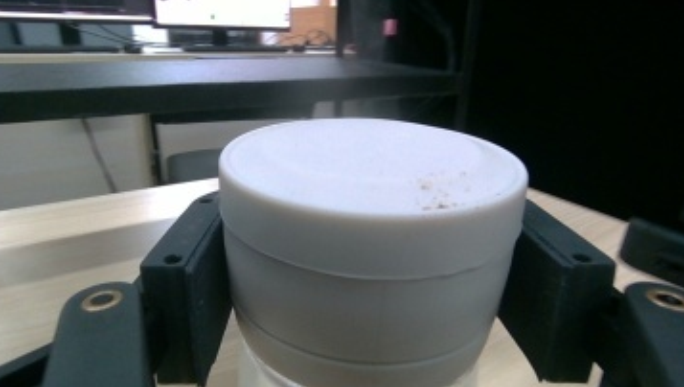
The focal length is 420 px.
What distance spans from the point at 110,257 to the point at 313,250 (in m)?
0.380

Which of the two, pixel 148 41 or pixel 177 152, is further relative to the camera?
pixel 148 41

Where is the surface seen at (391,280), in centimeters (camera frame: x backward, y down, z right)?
(-6.4, 1.3, 0.7)

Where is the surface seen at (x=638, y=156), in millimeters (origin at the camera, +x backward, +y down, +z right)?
(-1000, -87, 686)

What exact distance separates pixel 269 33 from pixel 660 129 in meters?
1.522

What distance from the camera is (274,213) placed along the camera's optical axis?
2.51 inches

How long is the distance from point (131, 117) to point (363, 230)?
150.1 cm

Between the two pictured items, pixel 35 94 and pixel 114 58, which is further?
pixel 114 58

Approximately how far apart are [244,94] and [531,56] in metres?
1.167

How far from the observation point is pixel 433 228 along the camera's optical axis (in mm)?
62

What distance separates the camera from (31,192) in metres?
1.259

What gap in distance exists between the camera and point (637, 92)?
985 millimetres

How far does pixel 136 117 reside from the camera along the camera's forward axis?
1367 millimetres

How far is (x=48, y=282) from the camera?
33.5cm

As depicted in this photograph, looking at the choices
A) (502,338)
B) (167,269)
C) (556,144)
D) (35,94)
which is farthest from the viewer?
(556,144)

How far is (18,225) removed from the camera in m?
0.422

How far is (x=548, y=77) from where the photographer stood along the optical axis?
1178mm

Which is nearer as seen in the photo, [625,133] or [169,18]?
[625,133]

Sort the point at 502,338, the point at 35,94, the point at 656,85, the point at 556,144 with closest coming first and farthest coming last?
the point at 35,94
the point at 502,338
the point at 656,85
the point at 556,144

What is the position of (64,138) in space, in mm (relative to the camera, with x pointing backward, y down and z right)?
(-1269, -174, -884)

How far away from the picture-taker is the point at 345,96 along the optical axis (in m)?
0.314

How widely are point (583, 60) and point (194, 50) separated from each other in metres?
1.324

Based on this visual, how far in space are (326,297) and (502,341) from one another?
272 millimetres
